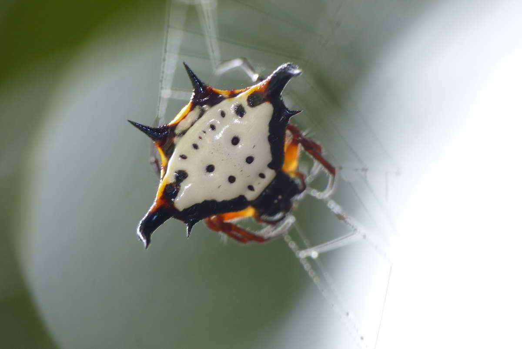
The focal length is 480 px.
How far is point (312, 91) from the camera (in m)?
0.034
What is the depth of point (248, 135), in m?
0.024
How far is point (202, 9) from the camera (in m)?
0.034
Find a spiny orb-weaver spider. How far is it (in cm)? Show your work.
Pixel: (230, 159)
Edge pixels: (140, 238), (299, 73)
Size in pixels = √((299 − 140)² + (238 − 73)²) = 229 px
Actual size ≈ 1.1 cm
Distance = focal length × actual size / size in pixels = 480 × 1.1 / 229 = 2.3 cm
